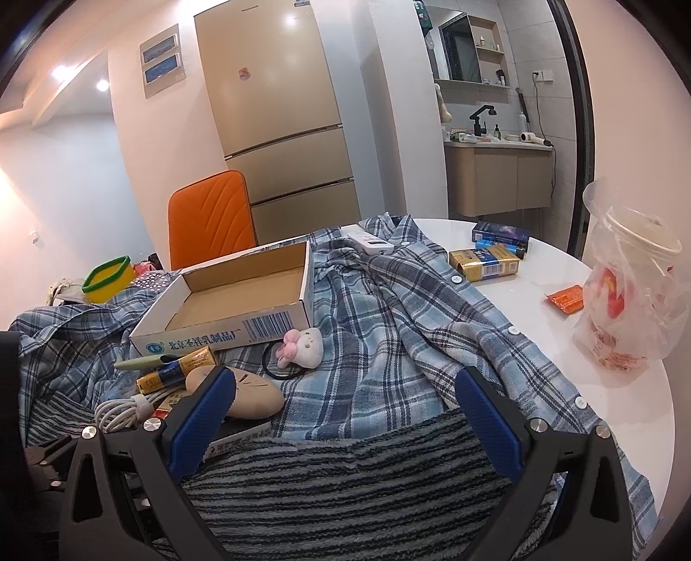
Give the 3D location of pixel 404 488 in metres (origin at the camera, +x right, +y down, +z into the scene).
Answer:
(0.028, 0.093, 0.097)

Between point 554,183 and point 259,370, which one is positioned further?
point 554,183

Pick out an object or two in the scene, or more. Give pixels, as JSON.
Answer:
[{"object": "table", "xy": [626, 410]}]

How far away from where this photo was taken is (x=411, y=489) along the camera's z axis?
0.313 feet

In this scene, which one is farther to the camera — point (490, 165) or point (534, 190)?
point (534, 190)

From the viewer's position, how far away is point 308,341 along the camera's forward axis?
0.237m

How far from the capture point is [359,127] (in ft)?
4.640

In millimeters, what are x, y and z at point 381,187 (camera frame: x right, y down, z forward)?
(236, -674, 1616)

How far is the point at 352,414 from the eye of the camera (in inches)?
7.01

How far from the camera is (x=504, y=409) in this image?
71 mm

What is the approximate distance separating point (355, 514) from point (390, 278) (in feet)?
0.824

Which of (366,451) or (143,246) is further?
(143,246)

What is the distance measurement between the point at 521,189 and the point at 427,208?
2.163 ft

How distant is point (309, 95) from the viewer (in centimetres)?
86.6

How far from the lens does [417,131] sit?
105.5 cm

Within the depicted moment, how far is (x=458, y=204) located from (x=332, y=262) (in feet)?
4.095

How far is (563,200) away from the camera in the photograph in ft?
4.179

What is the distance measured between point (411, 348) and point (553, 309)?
0.594 feet
